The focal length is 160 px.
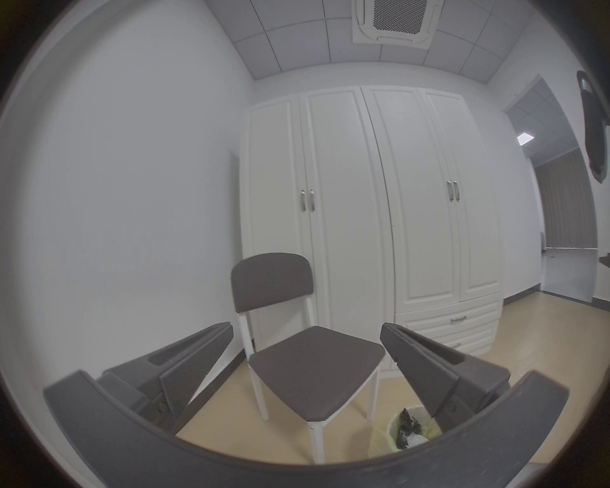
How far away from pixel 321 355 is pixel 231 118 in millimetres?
1763

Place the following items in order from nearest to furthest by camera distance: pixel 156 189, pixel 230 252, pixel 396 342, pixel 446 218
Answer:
pixel 396 342
pixel 156 189
pixel 446 218
pixel 230 252

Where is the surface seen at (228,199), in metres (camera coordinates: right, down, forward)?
(-0.564, -0.329, 1.127)

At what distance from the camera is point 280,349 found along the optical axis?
0.564 m

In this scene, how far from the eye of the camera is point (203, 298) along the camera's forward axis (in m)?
0.809

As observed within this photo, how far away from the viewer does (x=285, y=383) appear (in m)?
0.383

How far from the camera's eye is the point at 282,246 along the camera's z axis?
33.37 inches

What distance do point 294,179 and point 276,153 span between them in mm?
200

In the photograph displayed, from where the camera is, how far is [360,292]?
0.777 m

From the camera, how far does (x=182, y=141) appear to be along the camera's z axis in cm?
69.4

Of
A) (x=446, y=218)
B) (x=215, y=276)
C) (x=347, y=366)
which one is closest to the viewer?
(x=347, y=366)

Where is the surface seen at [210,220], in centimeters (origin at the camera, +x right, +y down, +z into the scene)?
(-58.6, -14.7, 93.5)

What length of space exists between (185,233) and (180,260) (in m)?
0.144

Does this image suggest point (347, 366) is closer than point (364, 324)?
Yes

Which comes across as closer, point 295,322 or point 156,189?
point 156,189

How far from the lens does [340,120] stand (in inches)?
30.83

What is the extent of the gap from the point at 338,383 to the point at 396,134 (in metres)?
1.131

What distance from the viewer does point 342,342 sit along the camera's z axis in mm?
580

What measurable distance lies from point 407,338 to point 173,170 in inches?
40.24

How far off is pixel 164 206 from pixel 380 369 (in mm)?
1417

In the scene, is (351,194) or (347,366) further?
(351,194)

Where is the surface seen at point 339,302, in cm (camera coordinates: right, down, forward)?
(17.5, 29.4, 79.6)

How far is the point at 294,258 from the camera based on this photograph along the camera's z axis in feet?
2.439
